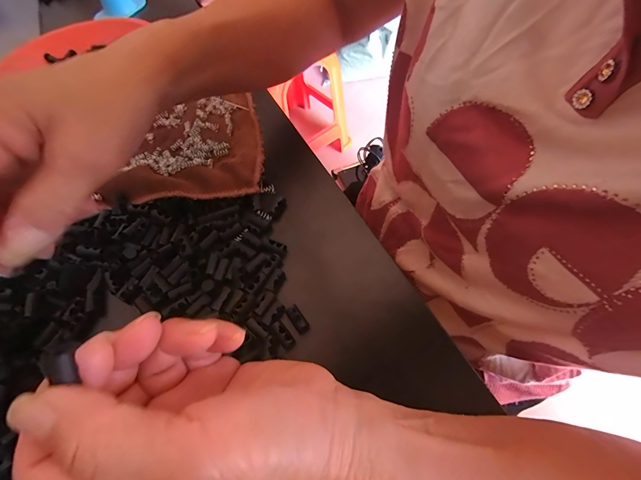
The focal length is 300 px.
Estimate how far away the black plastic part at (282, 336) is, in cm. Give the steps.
Opposite edges: (273, 323), (292, 348)
Real size ~ 2.1 cm
Size in the image = sqrt((292 - 273)**2 + (348 - 323)**2) = 31 px
Distance from the camera = focal length * real size / size in the image = 300 * 2.1 / 31 = 20.3 cm
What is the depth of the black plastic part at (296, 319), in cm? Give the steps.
Opposite edges: (288, 307), (306, 332)
Real size ~ 2.2 cm
Size in the image = sqrt((306 - 288)**2 + (332 - 307)**2) = 31 px
Distance from the camera = focal length * real size / size in the image = 300 * 2.2 / 31 = 21.3 cm
